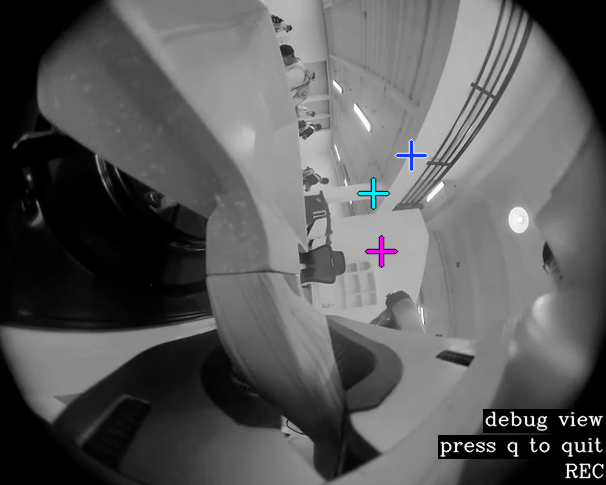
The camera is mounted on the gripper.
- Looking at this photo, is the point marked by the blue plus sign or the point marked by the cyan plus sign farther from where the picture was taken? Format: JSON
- {"value": "point marked by the cyan plus sign"}
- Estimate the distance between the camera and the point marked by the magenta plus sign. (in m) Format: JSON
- {"value_m": 3.02}
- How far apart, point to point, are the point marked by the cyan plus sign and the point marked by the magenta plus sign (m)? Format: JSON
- {"value_m": 1.30}
